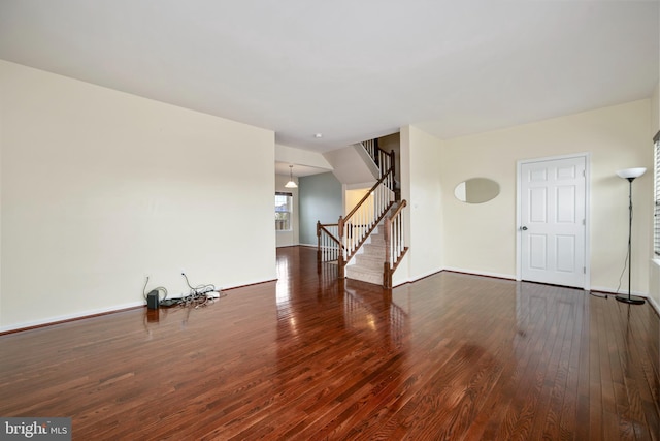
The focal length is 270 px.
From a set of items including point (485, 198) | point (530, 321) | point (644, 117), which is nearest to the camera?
point (530, 321)

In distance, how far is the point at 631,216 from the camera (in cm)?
401

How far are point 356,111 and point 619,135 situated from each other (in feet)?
13.1

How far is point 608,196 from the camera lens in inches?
166

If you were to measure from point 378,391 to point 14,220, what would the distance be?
4.05m

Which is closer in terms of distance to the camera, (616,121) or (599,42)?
(599,42)

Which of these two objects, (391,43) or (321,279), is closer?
(391,43)

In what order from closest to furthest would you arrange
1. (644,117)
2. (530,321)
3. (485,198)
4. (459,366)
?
(459,366)
(530,321)
(644,117)
(485,198)

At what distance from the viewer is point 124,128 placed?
3.62 meters

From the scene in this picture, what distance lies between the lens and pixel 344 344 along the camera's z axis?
2658mm

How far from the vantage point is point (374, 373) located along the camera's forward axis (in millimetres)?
2164

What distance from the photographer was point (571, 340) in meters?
2.70

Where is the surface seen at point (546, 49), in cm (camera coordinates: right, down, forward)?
(211, -167, 267)

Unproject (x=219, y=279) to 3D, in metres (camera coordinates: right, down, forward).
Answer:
(-1.84, 0.97, 4.54)

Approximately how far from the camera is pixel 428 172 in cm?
554

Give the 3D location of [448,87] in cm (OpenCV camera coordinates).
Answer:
(150, -168, 347)

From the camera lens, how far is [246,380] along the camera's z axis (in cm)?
208

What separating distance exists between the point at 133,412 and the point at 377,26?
338 cm

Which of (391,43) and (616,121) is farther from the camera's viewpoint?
(616,121)

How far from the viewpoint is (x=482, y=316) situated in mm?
3342

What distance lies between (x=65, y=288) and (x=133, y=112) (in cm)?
236

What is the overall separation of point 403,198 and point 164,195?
393cm

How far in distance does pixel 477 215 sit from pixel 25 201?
6.88 m
